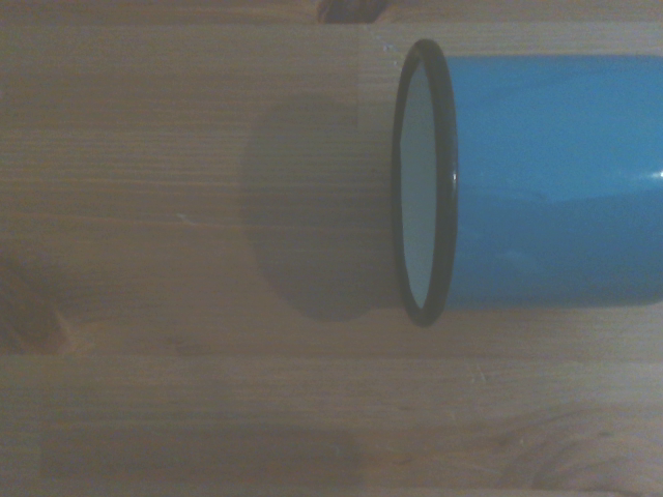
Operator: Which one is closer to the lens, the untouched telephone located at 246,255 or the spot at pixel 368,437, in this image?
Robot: untouched telephone not visible
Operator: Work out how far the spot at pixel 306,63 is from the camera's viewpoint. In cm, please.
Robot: approx. 26.3 centimeters
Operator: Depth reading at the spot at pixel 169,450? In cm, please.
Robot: approx. 24.0 centimeters
